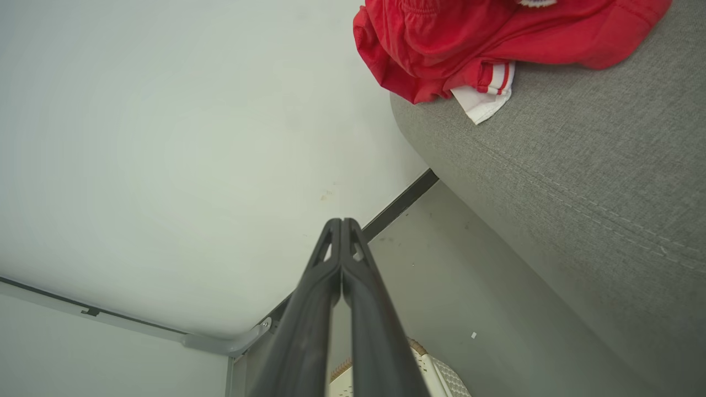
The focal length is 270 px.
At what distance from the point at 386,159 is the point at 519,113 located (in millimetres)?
428

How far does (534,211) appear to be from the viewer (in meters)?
0.21

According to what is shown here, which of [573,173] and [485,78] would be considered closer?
[573,173]

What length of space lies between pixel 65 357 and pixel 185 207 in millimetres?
459

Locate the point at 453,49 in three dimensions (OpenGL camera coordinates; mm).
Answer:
(73, 127, -202)

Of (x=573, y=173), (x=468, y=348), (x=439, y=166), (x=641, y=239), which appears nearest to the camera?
(x=641, y=239)

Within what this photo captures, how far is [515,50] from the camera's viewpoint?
0.19 m

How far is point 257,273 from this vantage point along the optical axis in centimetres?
77.6

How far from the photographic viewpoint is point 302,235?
725 millimetres

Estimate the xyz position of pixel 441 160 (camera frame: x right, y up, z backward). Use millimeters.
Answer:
(109, 75, -349)

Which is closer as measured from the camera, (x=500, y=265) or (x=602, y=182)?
(x=602, y=182)

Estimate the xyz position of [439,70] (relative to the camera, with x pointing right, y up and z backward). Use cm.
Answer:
(7.2, 12.7, -23.2)

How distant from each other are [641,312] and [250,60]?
0.57 m

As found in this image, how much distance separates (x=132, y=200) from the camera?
22.65 inches

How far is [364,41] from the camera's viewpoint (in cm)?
28.4

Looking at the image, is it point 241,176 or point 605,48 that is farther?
point 241,176

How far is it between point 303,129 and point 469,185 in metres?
0.37

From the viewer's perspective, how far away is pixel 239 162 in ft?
1.88

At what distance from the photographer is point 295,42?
463mm

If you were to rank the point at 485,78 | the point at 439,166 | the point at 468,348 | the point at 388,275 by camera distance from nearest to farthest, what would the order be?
the point at 485,78 < the point at 439,166 < the point at 468,348 < the point at 388,275

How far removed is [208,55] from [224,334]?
84.0 centimetres

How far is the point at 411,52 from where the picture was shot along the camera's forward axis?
223 mm

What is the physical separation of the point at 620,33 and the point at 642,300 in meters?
0.16
